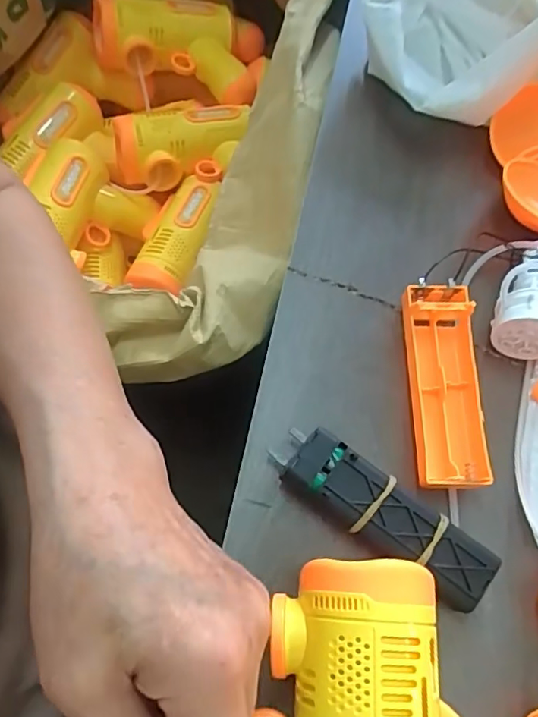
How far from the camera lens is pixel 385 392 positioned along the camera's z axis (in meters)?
0.31

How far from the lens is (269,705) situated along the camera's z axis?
22.2 centimetres

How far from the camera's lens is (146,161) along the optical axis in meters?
0.51

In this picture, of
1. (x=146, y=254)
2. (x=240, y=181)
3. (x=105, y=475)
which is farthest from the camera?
(x=146, y=254)

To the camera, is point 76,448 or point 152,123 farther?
point 152,123

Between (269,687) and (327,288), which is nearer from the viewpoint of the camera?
(269,687)

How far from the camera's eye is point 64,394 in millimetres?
197

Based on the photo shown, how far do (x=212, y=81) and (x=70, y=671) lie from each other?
1.833 ft

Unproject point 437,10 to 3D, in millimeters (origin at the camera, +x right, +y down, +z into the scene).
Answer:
(105, -218, 380)

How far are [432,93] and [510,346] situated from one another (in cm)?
16.2

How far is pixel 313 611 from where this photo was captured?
8.68 inches

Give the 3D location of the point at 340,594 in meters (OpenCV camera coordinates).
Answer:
(0.029, 0.097, 0.215)

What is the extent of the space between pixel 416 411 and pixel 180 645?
19.7 cm

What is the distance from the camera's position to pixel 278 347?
0.31 m

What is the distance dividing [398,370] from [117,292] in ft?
0.59

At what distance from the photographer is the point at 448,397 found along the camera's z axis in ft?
0.98

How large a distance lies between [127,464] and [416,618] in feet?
0.43

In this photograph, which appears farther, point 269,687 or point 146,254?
point 146,254

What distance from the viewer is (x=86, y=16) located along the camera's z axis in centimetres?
58.6

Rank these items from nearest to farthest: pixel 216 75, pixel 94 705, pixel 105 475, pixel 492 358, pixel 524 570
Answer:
pixel 94 705
pixel 105 475
pixel 524 570
pixel 492 358
pixel 216 75

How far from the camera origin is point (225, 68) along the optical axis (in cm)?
56.6

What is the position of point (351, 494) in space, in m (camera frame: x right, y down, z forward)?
(0.040, 0.067, 0.262)

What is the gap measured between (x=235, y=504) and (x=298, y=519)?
0.03m
